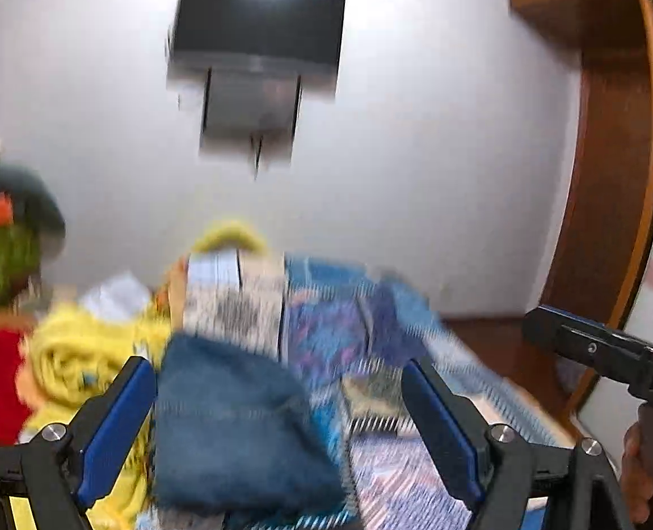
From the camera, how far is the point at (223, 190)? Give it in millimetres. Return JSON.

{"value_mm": 1489}

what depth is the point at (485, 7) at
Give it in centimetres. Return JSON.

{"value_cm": 145.6}

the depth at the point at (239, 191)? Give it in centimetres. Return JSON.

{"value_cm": 151.2}

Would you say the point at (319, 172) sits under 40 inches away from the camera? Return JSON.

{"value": false}

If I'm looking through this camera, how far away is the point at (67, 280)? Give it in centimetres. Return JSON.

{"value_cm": 139.7}

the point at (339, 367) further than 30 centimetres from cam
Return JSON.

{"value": true}

